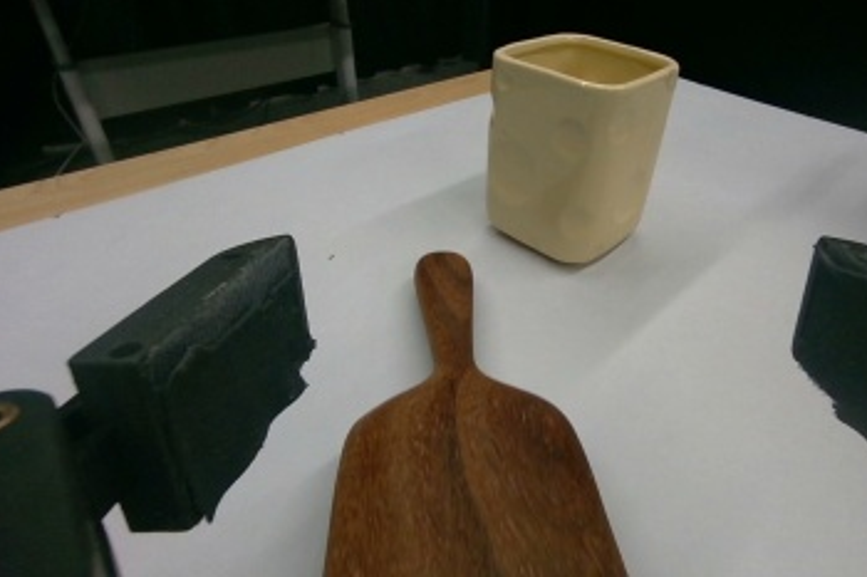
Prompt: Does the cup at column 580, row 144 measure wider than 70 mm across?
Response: yes

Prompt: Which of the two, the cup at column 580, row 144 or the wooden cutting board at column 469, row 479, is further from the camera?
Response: cup

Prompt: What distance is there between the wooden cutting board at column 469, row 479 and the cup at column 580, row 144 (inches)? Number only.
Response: 6.9

